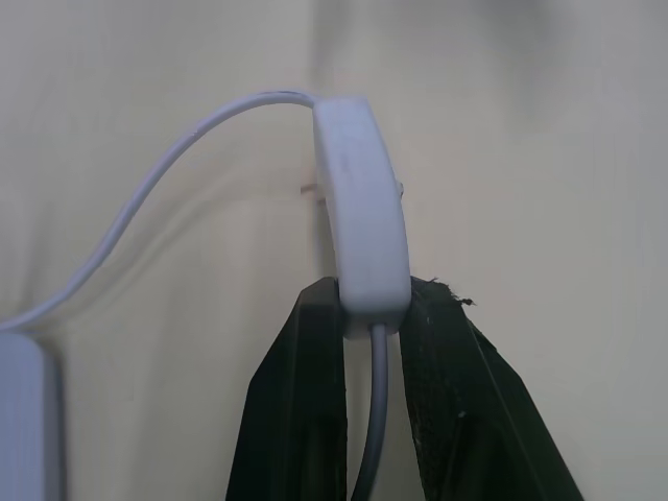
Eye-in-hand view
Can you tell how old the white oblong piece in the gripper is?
No, its age can't be told from the photo.
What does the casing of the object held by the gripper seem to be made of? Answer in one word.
Plastic
Not the pixel distance, the real one: how far is the point at (466, 370) from the point at (360, 208)? In inches, please.
About 1.4 in
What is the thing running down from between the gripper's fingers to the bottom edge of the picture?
It's a thin grey cable.
Determine whether the point at (360, 208) is positioned at a distance of less than 2.3 in from the camera.
No
Let me know the depth of the point at (38, 370). In inches, please.
About 4.8 in
How far is the point at (315, 133) from where the picture was taken? In inches, please.
About 3.9 in
